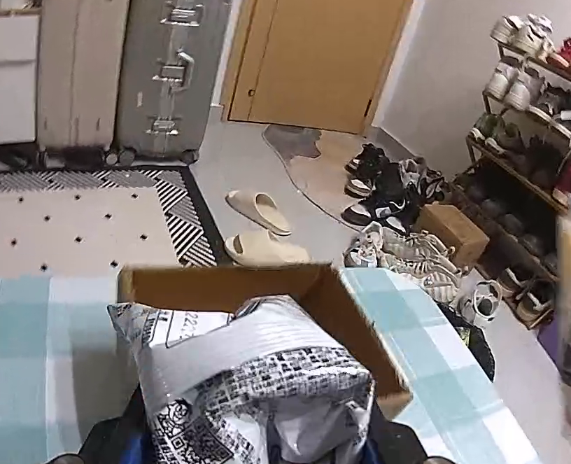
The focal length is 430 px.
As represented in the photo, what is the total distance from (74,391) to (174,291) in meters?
0.13

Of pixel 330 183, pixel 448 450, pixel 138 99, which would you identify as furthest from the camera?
pixel 330 183

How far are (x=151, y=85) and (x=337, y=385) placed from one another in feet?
5.00

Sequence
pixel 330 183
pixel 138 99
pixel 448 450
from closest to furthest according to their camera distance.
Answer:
pixel 448 450
pixel 138 99
pixel 330 183

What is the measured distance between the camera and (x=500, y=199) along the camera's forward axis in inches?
62.90

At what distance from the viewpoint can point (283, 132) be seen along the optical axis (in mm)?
2266

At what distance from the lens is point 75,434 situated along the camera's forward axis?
0.30 meters

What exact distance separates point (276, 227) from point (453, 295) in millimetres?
631

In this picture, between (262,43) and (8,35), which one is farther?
(262,43)

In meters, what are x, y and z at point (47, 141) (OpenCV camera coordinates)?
(-0.859, -0.349, 1.386)

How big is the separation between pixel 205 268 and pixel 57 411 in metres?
0.18

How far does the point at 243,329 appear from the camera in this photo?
3.81 inches

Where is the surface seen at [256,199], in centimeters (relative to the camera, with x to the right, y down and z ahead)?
(-10.0, -11.3, 150.5)

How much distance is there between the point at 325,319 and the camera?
1.369 ft

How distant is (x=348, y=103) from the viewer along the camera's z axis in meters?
2.47

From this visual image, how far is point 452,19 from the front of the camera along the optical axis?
80.05 inches

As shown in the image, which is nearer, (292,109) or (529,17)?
(529,17)

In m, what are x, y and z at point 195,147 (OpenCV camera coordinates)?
(-0.349, -0.337, 1.658)

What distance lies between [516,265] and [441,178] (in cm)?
59.1

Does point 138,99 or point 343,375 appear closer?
point 343,375

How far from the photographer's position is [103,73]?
1334 millimetres

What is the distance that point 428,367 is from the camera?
0.49 meters

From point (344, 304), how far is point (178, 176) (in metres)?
1.31
